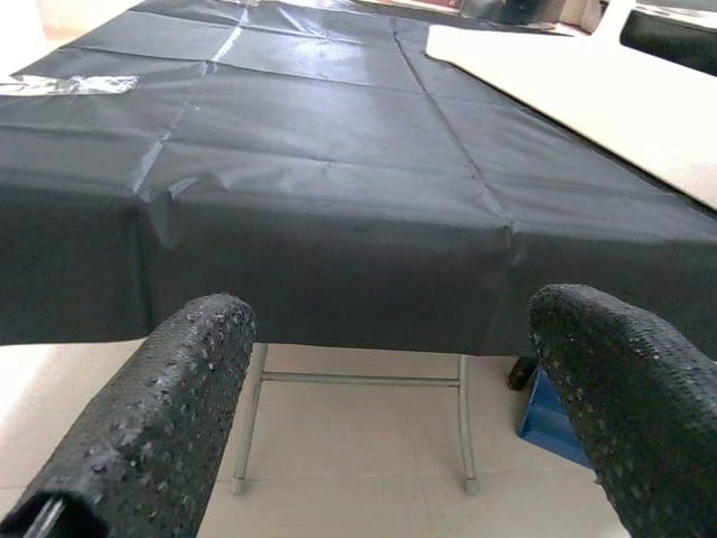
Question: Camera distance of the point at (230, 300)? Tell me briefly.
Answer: That's 9 centimetres.

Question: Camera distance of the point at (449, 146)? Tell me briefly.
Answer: That's 39 centimetres.

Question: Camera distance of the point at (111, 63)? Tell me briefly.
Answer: That's 43 centimetres.

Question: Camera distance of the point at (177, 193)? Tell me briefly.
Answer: That's 26 centimetres.

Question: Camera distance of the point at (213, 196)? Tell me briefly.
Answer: That's 27 centimetres.

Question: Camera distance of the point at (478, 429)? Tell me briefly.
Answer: That's 96 centimetres.

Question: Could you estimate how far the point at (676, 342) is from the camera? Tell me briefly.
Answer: About 7 centimetres from the camera.

